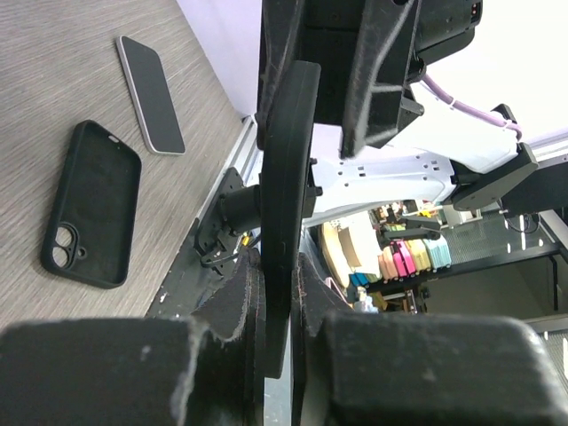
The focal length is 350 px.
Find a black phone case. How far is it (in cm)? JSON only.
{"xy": [99, 182], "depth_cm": 32.3}
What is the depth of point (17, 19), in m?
0.297
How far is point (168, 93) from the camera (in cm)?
46.8
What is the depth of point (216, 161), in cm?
55.9
